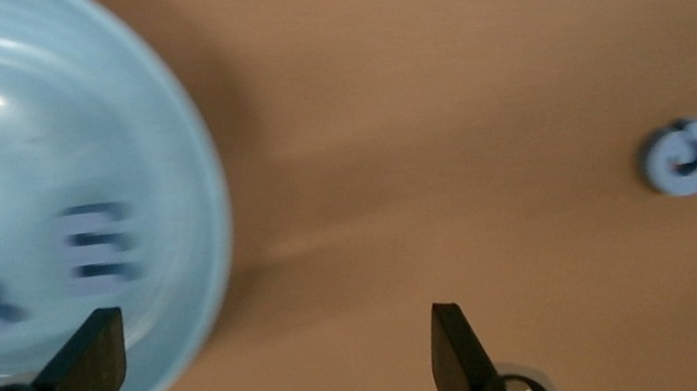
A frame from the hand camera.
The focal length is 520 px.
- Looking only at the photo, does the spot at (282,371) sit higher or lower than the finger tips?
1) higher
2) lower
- 2)
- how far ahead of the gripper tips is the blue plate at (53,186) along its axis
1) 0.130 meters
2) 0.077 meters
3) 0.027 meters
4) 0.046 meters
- 4)
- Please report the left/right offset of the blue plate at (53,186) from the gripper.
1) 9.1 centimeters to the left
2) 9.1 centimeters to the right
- 1)
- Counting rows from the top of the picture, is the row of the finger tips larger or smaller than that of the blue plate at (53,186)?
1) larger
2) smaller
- 1)
